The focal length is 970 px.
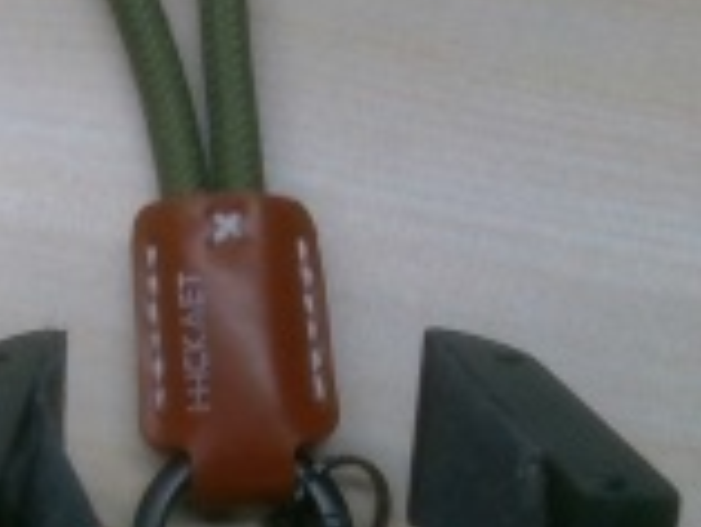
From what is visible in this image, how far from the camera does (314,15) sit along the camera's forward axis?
153 millimetres

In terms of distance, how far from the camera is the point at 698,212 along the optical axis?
152 millimetres

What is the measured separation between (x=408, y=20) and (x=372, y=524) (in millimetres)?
75

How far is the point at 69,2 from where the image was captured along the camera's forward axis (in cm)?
14.9

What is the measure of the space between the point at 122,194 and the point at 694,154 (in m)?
0.08

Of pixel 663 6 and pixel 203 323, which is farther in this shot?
pixel 663 6

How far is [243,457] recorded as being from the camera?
0.13 meters

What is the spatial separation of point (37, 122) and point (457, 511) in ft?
0.29

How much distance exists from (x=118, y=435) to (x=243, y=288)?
0.092 ft

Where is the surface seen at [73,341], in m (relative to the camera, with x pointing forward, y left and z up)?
(0.137, 0.040, -0.011)

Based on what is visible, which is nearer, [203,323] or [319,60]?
[203,323]

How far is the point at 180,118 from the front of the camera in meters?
0.14

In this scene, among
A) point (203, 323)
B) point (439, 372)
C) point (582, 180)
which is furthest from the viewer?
point (582, 180)

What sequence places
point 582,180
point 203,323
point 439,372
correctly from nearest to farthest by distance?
point 439,372 < point 203,323 < point 582,180

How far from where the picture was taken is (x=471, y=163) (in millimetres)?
150

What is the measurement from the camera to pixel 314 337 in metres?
0.13

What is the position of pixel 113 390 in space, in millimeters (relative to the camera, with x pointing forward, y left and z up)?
(136, 34, -18)

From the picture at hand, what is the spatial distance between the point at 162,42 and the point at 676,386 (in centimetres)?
8.8

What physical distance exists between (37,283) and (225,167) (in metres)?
0.03

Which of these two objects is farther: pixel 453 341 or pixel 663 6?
pixel 663 6

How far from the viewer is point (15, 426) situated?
0.08 meters

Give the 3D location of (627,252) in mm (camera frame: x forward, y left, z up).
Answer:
(149, -38, 1)

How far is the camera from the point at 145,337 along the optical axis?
13.1 centimetres
